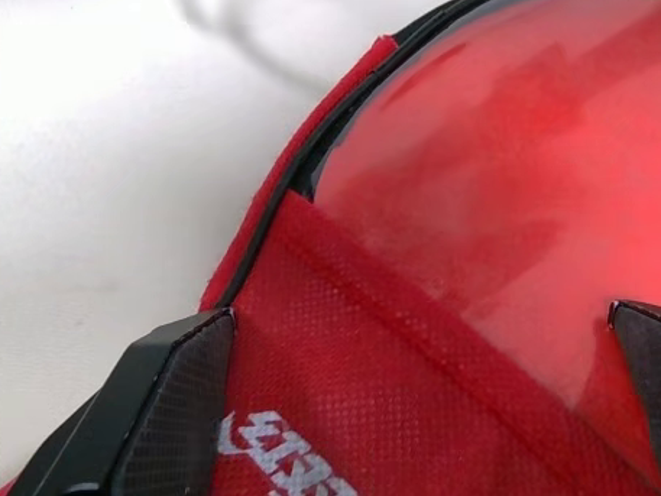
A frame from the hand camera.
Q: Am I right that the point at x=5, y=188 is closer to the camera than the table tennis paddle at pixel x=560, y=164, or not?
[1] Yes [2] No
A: [2] No
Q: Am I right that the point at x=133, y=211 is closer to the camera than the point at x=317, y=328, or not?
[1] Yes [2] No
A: [2] No
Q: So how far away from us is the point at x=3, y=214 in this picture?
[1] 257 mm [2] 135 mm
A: [2] 135 mm
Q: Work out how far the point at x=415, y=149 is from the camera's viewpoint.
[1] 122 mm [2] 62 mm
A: [1] 122 mm
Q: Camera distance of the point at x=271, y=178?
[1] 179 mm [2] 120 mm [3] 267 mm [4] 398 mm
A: [2] 120 mm
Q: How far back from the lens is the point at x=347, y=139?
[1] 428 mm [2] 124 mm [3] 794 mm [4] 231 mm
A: [2] 124 mm
